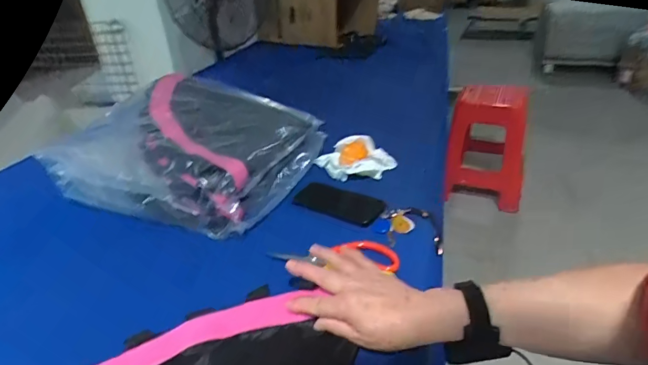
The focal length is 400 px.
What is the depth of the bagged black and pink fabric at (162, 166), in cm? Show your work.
Edge pixels: (45, 147), (276, 206)
Physical size ≈ 48.7 cm
Apparent size = sqrt((276 - 45)^2 + (206 - 147)^2) = 238 px
Distance from the camera = focal length * physical size / apparent size = 400 * 48.7 / 238 = 81.8 cm
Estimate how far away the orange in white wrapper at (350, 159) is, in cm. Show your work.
Edge pixels: (314, 163), (397, 163)
Physical size ≈ 17.5 cm
Apparent size = 397 - 314 = 83 px
Distance from the camera = focal length * physical size / apparent size = 400 * 17.5 / 83 = 84.3 cm
